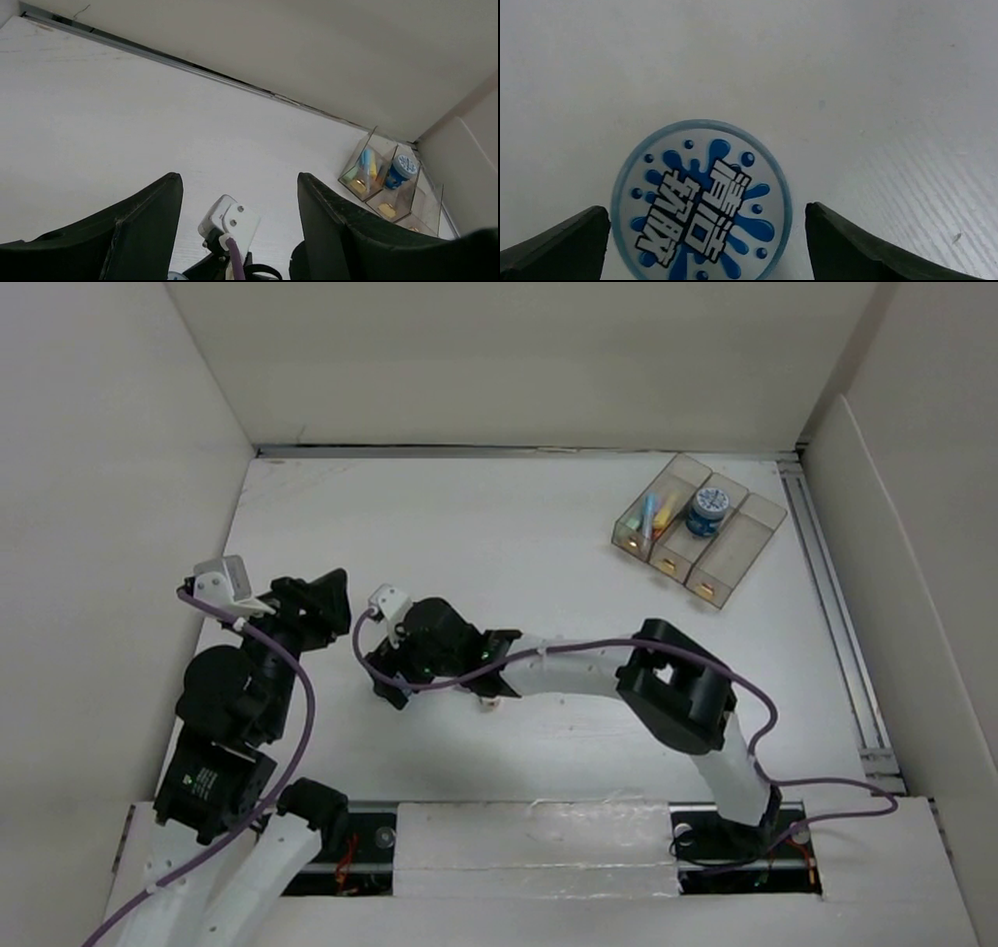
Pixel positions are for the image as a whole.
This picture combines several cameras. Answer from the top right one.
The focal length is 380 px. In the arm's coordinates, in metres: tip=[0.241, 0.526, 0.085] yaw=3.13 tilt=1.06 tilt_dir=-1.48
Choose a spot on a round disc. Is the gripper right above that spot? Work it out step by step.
Round disc: at (704, 210)
Going straight down, the gripper lands at: (706, 212)
Gap right in the picture: about 0.003 m
Gap up in the picture: about -0.001 m
Picture right, in the arm's axes = (cos(yaw), sin(yaw)) = (cos(3.13), sin(3.13)) = (-1.000, 0.012)
Picture up, in the arm's axes = (-sin(yaw), cos(yaw)) = (-0.012, -1.000)
Move = gap right * picture right + gap up * picture up = 0.003 * (-1.000, 0.012) + (-0.001) * (-0.012, -1.000) = (-0.003, 0.001) m
Target = tip + move = (0.241, 0.526) + (-0.003, 0.001) = (0.238, 0.527) m
Distance to move = sqrt((-0.003)^2 + 0.001^2) = 0.003 m
Lined up (within 0.02 m)? 0.003 < 0.02, so yes
